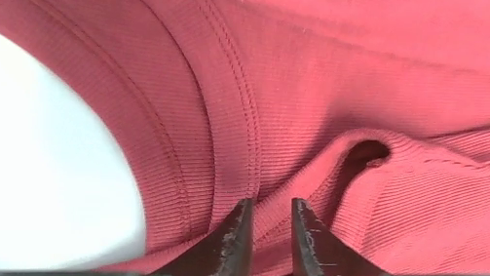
Measured from the fingertips, the red cloth located at (385,74) is 8.2 cm away.
